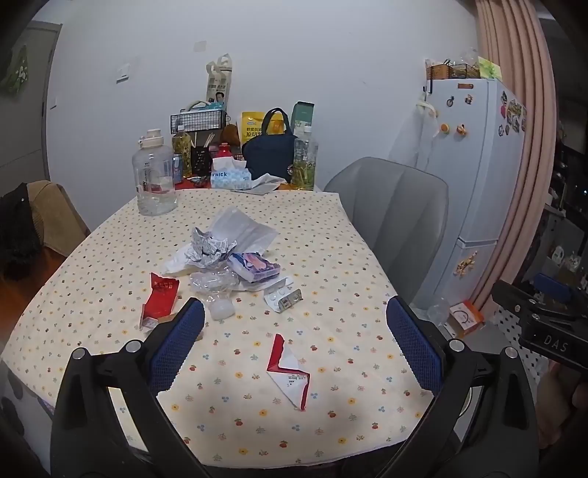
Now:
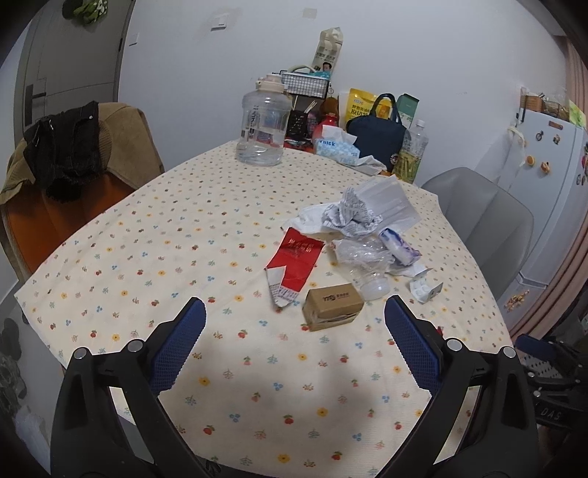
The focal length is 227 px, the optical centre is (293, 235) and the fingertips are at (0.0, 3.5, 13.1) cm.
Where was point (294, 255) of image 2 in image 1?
[162, 293]
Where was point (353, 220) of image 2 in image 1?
[203, 253]
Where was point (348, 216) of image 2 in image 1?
[198, 251]
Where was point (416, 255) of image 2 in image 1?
[266, 269]
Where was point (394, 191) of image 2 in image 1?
[237, 217]
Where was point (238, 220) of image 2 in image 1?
[131, 271]
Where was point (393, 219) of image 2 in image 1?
[250, 240]
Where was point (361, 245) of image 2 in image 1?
[211, 274]
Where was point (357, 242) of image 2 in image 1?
[211, 271]
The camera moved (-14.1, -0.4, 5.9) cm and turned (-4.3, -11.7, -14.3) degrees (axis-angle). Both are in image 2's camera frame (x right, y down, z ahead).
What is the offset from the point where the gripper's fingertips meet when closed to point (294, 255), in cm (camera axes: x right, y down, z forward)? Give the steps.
Match in image 1: (162, 293)
Lens distortion: too large to triangulate
Depth by eye ≈ 25.7 cm
Right of the camera = (x - centre x) * depth / focal length = (294 - 293) * 25.7 / 227 = 0.1 cm
Down from the camera = (y - centre y) * depth / focal length = (255 - 235) * 25.7 / 227 = 2.3 cm
From the fingertips = (right, down, depth) - fingertips = (0.1, 2.3, 25.7) - (0.0, 3.5, 13.1) = (0.1, -1.2, 12.6) cm
Between the fingers? no
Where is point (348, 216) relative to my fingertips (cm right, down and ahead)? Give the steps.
Match in image 1: (198, 251)
Lens distortion: too large to triangulate
Depth by eye ≈ 27.7 cm
Right of the camera ≈ 6.9 cm
Down from the camera ≈ -2.5 cm
From the fingertips = (right, down, depth) - fingertips = (6.9, -2.5, 27.7) - (0.0, 3.5, 13.1) = (6.9, -6.0, 14.6) cm
Between the fingers? no
